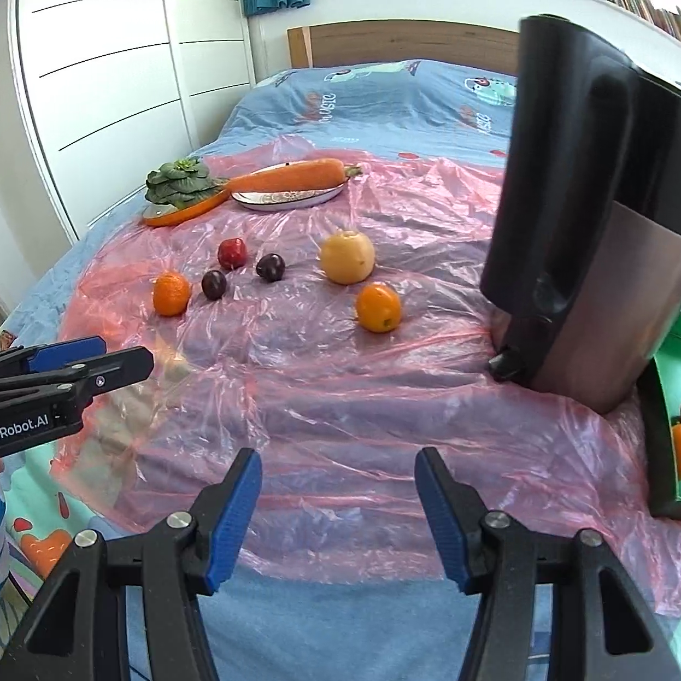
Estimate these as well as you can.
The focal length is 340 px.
Q1. How wide should I open the fingers to get around the small orange located at (x=379, y=312)?
(a) 76 mm (b) 35 mm (c) 16 mm (d) 165 mm
A1. (b)

Q2. What's the camera depth reading for the red fruit located at (x=233, y=250)?
(a) 338 mm (b) 165 mm
A2. (a)

Q3. Depth to the small orange located at (x=379, y=312), please.
(a) 367 mm (b) 256 mm
A3. (b)

